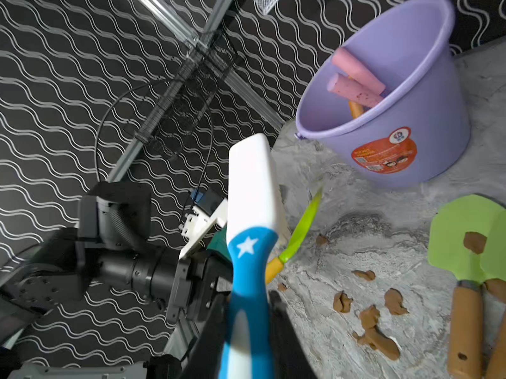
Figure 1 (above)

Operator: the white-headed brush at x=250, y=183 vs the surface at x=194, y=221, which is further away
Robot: surface at x=194, y=221
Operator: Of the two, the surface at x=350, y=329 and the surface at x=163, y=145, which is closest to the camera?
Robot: surface at x=350, y=329
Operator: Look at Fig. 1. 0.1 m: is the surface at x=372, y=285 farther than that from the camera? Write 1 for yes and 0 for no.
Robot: 1
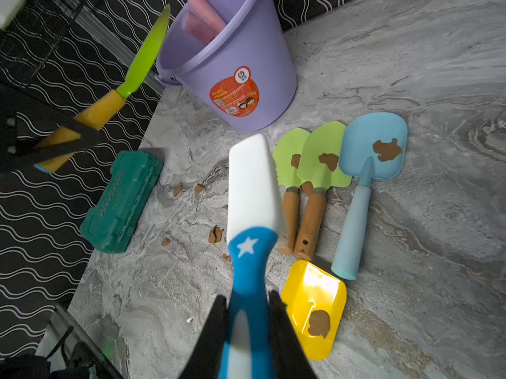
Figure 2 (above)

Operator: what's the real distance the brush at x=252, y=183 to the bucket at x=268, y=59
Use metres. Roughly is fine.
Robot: 0.25
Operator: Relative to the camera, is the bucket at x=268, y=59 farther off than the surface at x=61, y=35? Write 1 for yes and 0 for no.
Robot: 0
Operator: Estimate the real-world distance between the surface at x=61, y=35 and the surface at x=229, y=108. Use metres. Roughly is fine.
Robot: 0.60
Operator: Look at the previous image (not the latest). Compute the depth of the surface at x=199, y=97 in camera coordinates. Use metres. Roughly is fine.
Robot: 0.72
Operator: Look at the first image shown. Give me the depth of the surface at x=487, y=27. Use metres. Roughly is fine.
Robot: 0.38
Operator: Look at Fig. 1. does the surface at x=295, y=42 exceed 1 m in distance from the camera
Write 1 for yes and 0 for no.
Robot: 0
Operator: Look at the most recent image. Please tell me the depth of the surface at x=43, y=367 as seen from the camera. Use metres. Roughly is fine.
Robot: 0.33
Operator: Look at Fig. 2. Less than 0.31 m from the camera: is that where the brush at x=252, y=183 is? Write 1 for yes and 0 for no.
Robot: 1
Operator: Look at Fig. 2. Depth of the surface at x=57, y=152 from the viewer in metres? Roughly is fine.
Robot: 0.19
